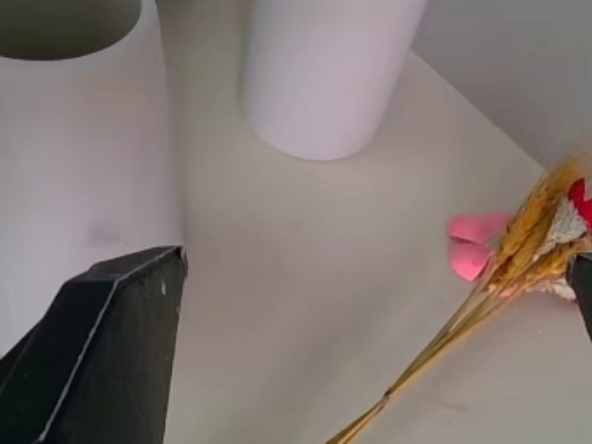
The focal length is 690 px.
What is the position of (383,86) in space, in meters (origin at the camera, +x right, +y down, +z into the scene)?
(0.040, -0.062, 0.308)

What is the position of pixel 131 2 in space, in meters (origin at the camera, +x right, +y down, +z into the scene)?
(-0.046, -0.061, 0.192)

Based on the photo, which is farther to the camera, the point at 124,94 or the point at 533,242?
the point at 533,242

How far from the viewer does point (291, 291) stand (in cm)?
29.5

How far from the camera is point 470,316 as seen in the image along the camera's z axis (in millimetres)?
282

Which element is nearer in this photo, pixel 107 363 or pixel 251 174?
pixel 107 363

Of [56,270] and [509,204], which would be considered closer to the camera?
[56,270]

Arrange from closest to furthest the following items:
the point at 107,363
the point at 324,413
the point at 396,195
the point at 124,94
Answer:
the point at 107,363 < the point at 124,94 < the point at 324,413 < the point at 396,195

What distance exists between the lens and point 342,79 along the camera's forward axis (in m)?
0.298

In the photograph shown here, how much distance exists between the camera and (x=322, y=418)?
0.862 feet

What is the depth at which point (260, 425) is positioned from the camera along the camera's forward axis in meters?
0.257

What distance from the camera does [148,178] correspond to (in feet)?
0.677

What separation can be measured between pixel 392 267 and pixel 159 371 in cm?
22.9

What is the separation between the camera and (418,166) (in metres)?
0.351

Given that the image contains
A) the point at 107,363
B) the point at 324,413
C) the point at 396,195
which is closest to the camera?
the point at 107,363

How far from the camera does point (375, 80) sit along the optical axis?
0.301 m

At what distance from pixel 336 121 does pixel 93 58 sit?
0.537 feet

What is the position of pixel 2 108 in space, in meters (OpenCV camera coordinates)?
(-0.073, -0.028, 0.172)

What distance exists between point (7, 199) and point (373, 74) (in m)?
0.164

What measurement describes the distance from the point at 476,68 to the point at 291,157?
0.146m

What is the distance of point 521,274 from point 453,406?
6.4cm

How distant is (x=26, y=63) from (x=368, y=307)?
0.179 m

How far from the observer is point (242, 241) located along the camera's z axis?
0.307 meters
